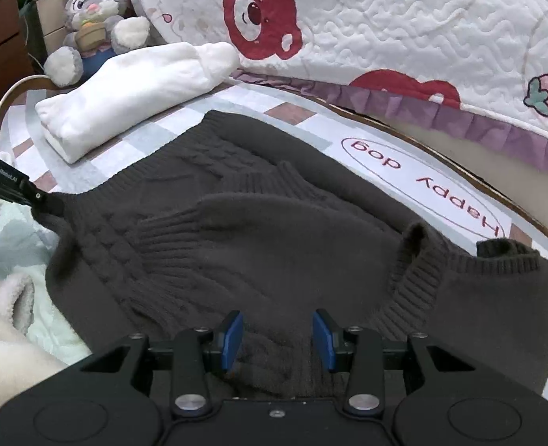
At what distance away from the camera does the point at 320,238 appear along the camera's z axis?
243mm

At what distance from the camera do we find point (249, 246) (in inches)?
9.59

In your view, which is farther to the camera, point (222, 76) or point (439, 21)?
point (222, 76)

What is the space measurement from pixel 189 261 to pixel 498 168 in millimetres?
443

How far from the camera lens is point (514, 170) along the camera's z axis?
13.05 inches

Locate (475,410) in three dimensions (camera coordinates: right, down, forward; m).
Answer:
(0.044, 0.039, 0.044)

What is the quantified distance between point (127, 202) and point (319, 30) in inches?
16.30

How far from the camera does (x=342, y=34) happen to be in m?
0.413

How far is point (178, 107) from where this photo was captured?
0.505m

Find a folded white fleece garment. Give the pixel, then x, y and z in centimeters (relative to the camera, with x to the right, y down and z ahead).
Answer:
(129, 91), at (-24.4, -22.8, 42.9)

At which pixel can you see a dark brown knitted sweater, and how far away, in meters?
[279,234], 0.243 meters

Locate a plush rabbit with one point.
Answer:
[94, 20]

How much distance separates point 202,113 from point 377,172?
307 millimetres

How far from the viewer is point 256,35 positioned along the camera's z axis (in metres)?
0.528

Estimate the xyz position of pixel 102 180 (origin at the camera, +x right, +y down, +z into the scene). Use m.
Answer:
(-0.246, -0.066, 0.376)

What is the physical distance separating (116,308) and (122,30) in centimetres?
74.0

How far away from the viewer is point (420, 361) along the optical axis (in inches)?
2.65

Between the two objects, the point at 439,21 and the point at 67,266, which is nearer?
the point at 67,266

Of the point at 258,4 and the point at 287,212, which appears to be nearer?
the point at 287,212

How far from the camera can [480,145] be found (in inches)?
14.09
